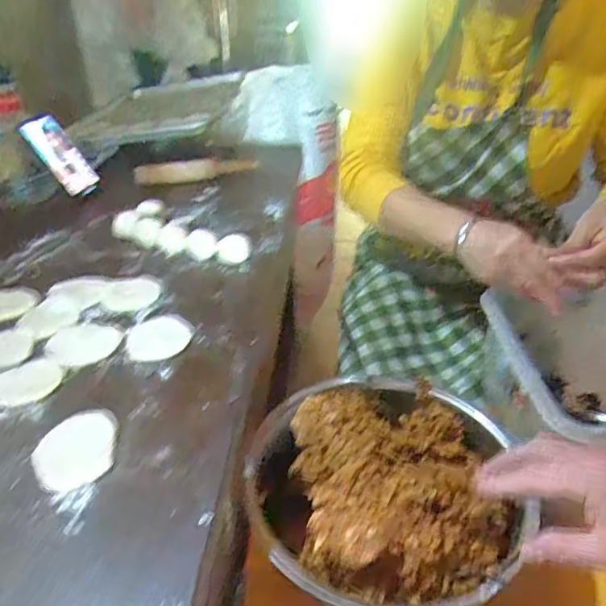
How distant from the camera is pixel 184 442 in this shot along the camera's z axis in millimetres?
461

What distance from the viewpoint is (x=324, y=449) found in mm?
579

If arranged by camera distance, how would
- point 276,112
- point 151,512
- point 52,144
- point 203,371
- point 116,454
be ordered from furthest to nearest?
point 276,112
point 52,144
point 203,371
point 116,454
point 151,512

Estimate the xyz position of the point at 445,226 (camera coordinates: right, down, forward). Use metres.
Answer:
(0.195, -0.105, 0.720)

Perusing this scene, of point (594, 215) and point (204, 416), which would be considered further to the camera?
point (594, 215)

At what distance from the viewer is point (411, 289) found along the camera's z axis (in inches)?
34.86

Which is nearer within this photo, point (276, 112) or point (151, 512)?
point (151, 512)

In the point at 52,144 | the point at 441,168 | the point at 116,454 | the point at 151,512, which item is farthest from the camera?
the point at 52,144

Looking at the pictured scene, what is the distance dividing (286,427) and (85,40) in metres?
1.909

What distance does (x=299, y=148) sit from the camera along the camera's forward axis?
4.823 feet

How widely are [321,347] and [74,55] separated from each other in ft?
3.457

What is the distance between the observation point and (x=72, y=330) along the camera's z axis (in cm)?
62.0

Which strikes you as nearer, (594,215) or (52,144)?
(594,215)

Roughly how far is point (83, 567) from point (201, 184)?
2.794 feet

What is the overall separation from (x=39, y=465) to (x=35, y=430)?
50 millimetres

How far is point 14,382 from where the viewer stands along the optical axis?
21.70 inches

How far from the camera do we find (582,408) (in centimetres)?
73.2

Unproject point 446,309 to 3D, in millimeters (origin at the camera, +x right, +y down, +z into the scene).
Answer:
(238, 11, 868)

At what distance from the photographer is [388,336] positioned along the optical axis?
2.732 ft

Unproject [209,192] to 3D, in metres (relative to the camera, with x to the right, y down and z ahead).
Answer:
(-0.196, -0.231, 1.097)

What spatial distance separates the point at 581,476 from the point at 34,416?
0.475 metres

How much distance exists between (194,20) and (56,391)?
187.8 cm

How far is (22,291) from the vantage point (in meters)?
0.707
